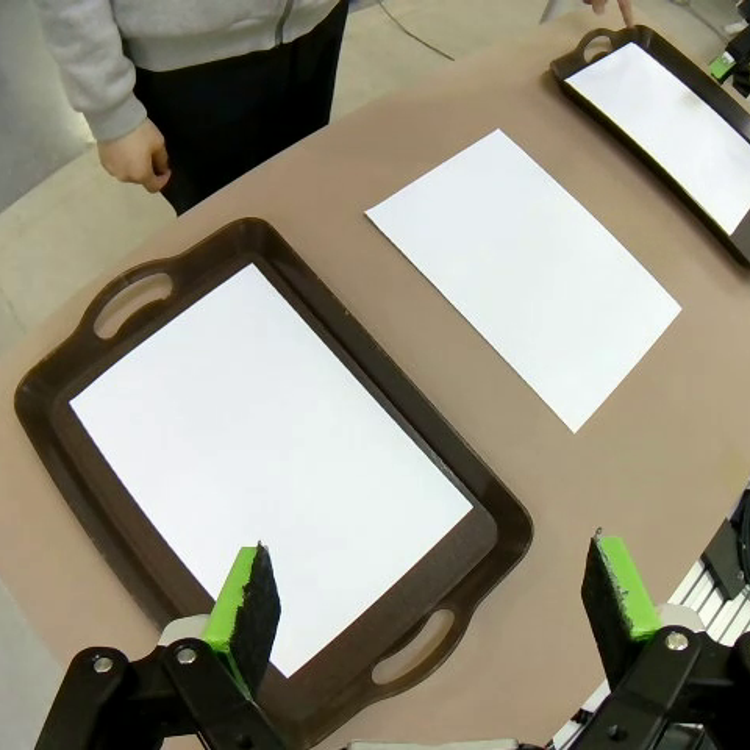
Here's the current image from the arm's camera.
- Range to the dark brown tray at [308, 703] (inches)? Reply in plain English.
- The camera sees the dark brown tray at [308, 703] at a depth of 15.7 inches.
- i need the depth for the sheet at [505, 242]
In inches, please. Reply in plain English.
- From where the picture was taken, the sheet at [505, 242] is about 22.2 inches away.
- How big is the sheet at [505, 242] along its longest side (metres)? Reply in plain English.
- In real life, the sheet at [505, 242] is about 0.295 metres long.
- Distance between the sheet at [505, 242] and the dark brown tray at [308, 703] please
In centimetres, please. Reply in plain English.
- The Euclidean distance from the sheet at [505, 242] to the dark brown tray at [308, 703] measures 47.0 centimetres.
